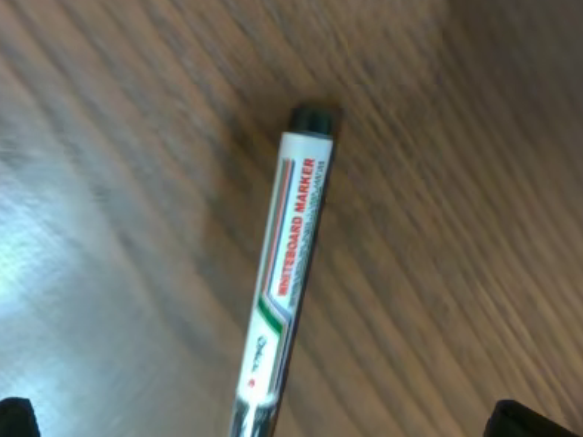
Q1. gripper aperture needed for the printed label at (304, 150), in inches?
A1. 0.6

